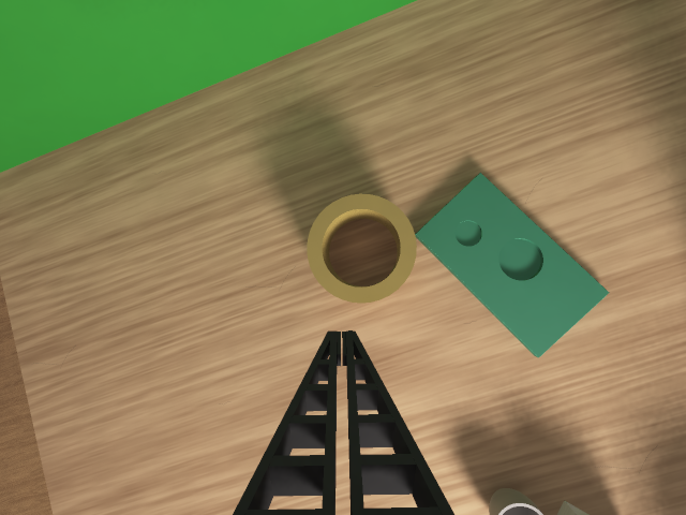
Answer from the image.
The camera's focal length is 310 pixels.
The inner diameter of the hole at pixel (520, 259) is 0.04 meters.
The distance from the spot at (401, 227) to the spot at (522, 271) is 0.14 meters.
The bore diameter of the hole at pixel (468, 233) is 0.03 meters.
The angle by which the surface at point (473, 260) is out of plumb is 90°.
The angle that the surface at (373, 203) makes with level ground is 0°.
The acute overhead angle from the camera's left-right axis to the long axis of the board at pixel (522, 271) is 47°.
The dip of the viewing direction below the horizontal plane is 83°.
